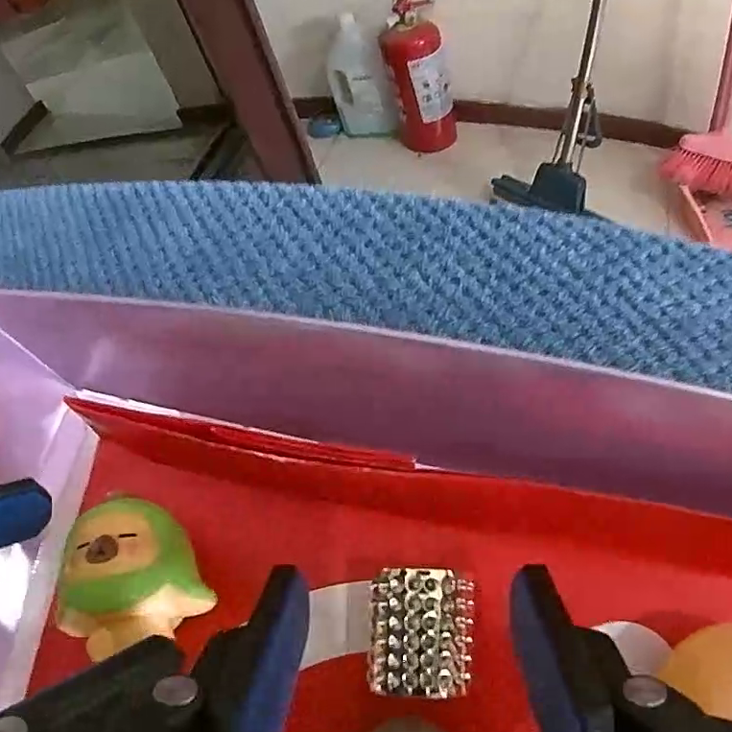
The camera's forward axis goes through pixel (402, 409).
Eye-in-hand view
I need the 3D location of the fire extinguisher in the camera's coordinate frame (x right, y down, z forward). What is it in cm? -> (1.3, -75.3, 97.0)
